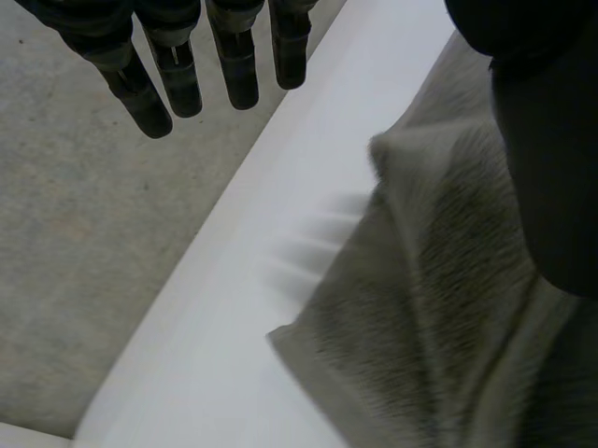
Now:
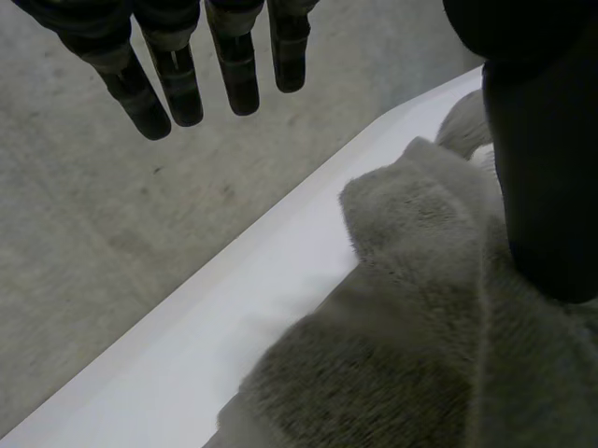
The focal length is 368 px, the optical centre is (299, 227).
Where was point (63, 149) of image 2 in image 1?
out of view
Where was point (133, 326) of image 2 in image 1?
[258, 136]
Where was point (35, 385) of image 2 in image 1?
[203, 194]
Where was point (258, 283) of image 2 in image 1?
[398, 22]
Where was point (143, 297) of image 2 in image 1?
[258, 110]
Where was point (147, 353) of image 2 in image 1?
[303, 124]
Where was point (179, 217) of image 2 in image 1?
[266, 27]
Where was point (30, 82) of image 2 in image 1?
out of view
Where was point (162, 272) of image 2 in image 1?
[267, 84]
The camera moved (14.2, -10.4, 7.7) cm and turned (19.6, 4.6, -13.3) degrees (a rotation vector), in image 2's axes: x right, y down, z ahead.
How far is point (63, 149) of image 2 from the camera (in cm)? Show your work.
In image 1: out of view, so can't triangulate
Depth by eye ≈ 51.6 cm
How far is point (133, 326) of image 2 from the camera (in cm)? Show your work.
In image 1: (258, 136)
Lens distortion: small
Without the rotation = (258, 136) rotated by (-19.6, -4.6, 13.3) degrees = (237, 252)
Disparity in x = 237 - 133 = 104 px
Pixels from centre = 237 - 299 = -62 px
Depth = (focal length · move right - pixels from centre · move ahead) / disparity = (368 · 14.2 - (-62) · 7.7) / 104 = (5225.6 - (-477.4)) / 104 = 5703 / 104 = 54.8 cm
